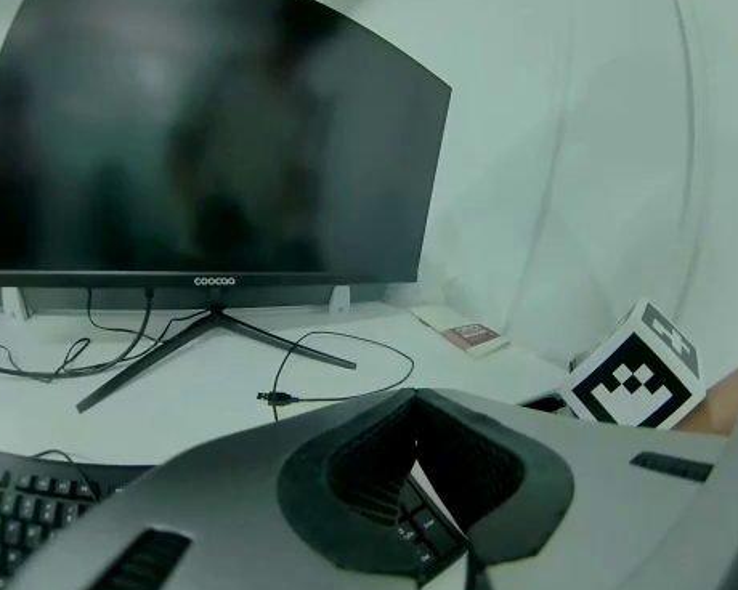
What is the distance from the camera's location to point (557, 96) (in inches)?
13.72

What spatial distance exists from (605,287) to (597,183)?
21.3 cm

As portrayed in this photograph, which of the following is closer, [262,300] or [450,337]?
[262,300]

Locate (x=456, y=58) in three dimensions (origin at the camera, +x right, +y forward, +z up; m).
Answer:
(0.270, 0.579, 0.826)

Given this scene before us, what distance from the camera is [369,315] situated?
50.7 cm

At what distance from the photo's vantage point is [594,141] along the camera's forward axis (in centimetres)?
30.5

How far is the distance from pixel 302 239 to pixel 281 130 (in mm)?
128

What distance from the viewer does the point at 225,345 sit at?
0.323m

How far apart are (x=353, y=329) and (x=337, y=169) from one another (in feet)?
0.889

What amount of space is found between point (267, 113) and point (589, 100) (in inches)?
24.78

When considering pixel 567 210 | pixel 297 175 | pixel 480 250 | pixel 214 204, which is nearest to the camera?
pixel 214 204

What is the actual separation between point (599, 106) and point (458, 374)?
0.630 metres

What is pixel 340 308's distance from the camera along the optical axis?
489 mm

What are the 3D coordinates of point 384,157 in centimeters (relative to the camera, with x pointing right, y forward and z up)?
(1.6, 30.6, 19.1)

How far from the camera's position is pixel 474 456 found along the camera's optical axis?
69mm

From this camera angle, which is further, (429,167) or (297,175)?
(429,167)

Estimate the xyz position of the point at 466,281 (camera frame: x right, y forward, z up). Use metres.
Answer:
(0.255, 0.602, 0.034)

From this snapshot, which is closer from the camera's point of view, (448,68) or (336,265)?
(336,265)

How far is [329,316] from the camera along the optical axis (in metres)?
0.464

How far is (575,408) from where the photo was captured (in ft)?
0.365

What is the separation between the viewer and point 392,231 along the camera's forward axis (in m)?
0.361

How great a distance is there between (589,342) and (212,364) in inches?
24.43

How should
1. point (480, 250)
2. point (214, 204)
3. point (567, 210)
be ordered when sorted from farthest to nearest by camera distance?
point (480, 250)
point (567, 210)
point (214, 204)
